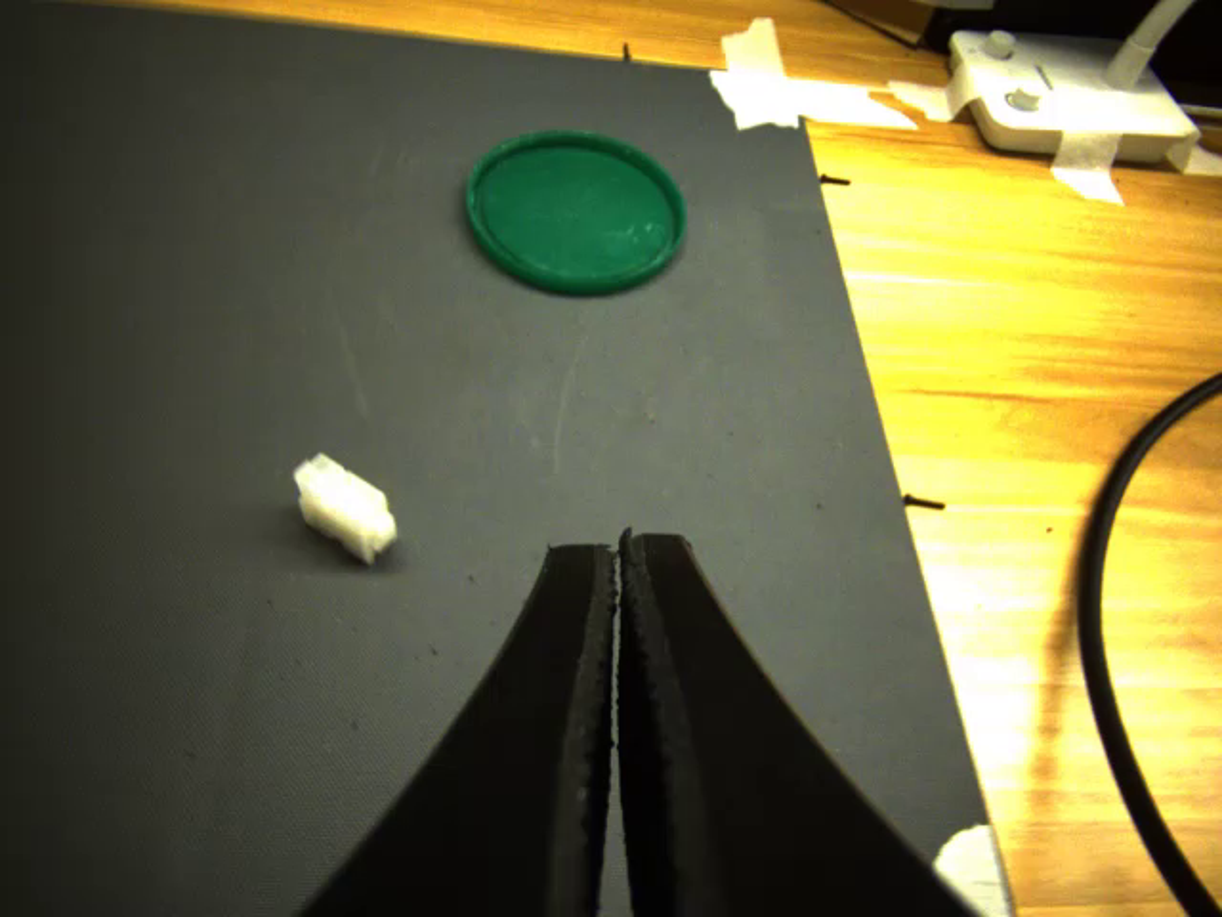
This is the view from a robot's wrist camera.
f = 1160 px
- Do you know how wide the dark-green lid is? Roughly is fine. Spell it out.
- eight centimetres
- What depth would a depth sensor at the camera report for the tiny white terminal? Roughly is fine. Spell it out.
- thirty centimetres
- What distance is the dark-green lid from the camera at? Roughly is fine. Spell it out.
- forty-two centimetres
